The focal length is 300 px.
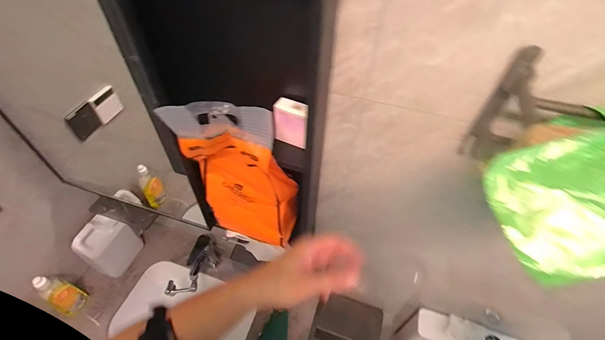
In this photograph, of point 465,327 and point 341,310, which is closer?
point 465,327

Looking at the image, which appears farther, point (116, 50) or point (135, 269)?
point (135, 269)

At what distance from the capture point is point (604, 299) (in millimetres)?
963

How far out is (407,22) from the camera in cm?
36.5

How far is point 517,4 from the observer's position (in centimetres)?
31.8

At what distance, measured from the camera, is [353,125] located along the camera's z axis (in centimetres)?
50.1

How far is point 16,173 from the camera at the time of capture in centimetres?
72.4

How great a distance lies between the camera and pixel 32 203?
32.17 inches

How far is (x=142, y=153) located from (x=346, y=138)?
3.087 ft

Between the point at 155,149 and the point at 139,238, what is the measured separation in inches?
14.26

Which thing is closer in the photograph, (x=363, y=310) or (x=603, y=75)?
(x=603, y=75)

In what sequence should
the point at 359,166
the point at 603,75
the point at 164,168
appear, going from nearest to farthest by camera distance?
the point at 603,75 → the point at 359,166 → the point at 164,168

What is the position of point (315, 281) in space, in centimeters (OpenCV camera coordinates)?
(1.3, 11.9, 32.4)

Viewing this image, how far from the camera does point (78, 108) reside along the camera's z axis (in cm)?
86.7

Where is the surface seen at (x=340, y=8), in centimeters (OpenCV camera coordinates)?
(4.7, -20.1, 37.7)

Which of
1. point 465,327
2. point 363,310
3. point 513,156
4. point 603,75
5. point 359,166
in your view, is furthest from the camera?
point 363,310

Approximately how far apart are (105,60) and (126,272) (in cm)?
70.5

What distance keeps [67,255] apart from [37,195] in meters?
0.27

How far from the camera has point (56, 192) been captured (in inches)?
33.01

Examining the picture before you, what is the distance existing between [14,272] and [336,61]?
3.650ft

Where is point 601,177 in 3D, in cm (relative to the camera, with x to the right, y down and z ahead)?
(23.0, 0.6, 23.4)

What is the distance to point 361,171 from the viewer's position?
1.876 feet

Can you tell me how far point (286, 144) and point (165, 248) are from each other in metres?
0.82
